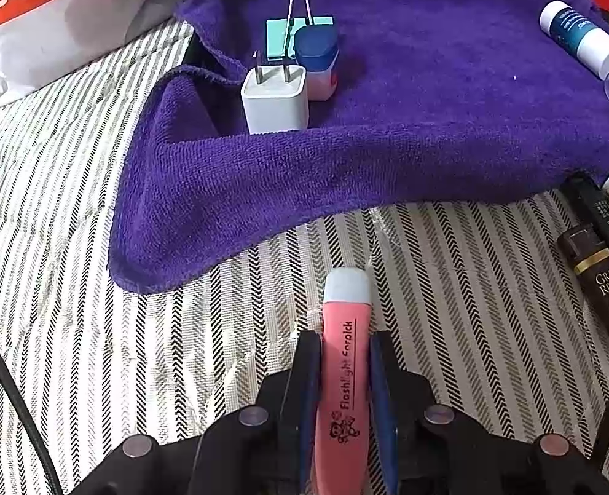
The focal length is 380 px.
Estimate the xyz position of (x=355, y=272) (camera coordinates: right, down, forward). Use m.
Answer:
(0.017, 0.008, 0.129)

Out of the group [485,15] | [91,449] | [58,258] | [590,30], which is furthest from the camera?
[485,15]

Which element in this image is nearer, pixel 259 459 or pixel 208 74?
pixel 259 459

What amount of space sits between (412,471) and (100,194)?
0.182 m

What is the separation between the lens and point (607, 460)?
90mm

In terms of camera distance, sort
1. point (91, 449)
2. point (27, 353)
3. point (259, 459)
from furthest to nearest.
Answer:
point (27, 353), point (91, 449), point (259, 459)

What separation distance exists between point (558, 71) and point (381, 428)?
268 mm

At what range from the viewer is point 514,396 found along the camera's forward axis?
0.111 m

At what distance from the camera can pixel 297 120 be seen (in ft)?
0.524

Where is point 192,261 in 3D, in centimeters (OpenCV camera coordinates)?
(-4.4, 0.5, 14.3)

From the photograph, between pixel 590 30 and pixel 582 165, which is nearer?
pixel 582 165

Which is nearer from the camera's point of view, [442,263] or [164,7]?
[442,263]

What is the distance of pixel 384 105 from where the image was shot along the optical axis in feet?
0.600

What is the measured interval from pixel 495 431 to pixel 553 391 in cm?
2.8

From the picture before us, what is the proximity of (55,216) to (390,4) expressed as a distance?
272 millimetres

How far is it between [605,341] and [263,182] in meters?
0.152

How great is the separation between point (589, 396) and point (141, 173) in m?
0.199

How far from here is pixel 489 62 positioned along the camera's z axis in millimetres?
207

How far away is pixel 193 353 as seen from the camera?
0.129 metres

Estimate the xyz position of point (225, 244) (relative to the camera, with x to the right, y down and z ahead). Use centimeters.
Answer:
(-3.1, -0.1, 14.7)

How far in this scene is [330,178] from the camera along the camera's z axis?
14.0 centimetres

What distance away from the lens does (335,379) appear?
106 millimetres

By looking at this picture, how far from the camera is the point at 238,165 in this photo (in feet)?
0.423
